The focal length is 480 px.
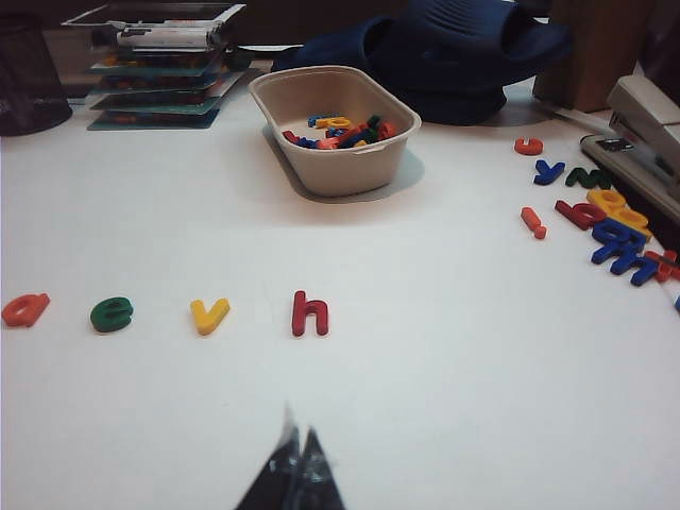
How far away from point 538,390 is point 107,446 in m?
0.205

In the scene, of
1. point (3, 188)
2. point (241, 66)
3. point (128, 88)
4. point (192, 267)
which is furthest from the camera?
point (241, 66)

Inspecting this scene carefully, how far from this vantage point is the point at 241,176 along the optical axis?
41.8 cm

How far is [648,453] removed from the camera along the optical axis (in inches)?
8.25

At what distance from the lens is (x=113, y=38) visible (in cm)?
52.8

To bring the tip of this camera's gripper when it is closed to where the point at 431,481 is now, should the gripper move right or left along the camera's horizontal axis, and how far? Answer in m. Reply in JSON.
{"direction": "right", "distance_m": 0.045}

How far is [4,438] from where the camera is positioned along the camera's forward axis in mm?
227

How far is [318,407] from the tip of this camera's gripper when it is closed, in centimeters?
14.4

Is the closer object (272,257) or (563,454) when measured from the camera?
(563,454)

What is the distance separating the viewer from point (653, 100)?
0.361m

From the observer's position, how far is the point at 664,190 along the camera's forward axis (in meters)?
0.352

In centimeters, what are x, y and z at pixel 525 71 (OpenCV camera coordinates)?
(16.1, -16.3, 43.5)

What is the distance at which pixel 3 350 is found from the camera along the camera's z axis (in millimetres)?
270

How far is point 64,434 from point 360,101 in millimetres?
370

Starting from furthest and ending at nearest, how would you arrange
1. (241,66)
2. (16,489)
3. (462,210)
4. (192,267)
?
(241,66) > (462,210) > (192,267) > (16,489)

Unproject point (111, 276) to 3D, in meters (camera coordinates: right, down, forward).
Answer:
(-0.154, 0.015, 0.318)

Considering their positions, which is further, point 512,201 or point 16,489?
point 512,201

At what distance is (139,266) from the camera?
325 millimetres

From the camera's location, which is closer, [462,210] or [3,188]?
[462,210]

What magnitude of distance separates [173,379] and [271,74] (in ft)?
1.063

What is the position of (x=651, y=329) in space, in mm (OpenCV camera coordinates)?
(167, 42, 266)

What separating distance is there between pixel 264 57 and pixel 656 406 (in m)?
0.619

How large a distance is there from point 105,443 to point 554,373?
21.8cm

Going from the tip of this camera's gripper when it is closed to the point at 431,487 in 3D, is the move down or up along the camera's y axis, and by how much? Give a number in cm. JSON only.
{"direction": "down", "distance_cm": 6.0}

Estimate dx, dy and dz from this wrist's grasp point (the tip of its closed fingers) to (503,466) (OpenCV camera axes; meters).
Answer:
(0.076, 0.054, 0.112)

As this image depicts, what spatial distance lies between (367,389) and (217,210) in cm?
20.2

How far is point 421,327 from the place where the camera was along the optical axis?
272 millimetres
